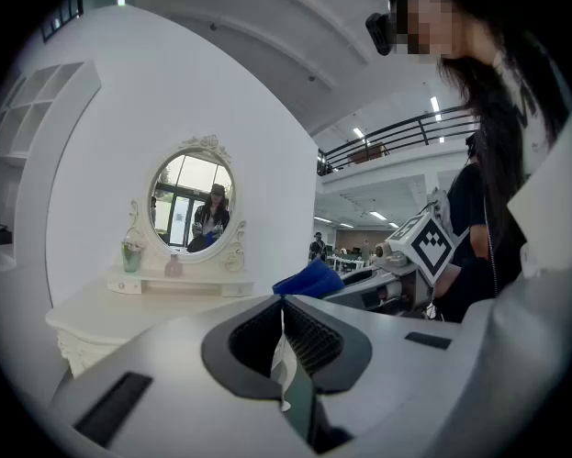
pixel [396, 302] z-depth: 14.0 centimeters.
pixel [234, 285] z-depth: 65.4 centimeters.
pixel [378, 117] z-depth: 322.0 centimeters.
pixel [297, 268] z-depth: 107.1 centimeters.
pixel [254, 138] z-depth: 82.1 centimeters.
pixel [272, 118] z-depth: 90.9 centimeters.
